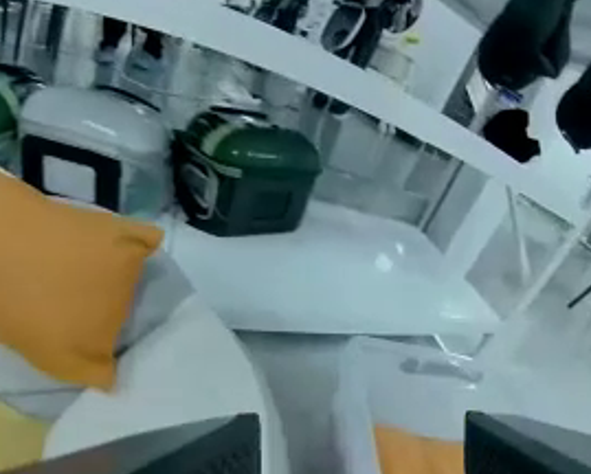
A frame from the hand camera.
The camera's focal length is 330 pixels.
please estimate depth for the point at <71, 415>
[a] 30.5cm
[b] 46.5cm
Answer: a
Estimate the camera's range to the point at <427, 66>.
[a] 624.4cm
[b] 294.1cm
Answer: b
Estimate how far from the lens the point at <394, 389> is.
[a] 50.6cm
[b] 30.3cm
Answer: a
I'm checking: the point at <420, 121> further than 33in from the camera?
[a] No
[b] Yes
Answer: a
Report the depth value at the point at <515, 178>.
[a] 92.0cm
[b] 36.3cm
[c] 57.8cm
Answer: c
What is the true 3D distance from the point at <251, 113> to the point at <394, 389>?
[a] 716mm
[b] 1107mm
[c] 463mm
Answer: a
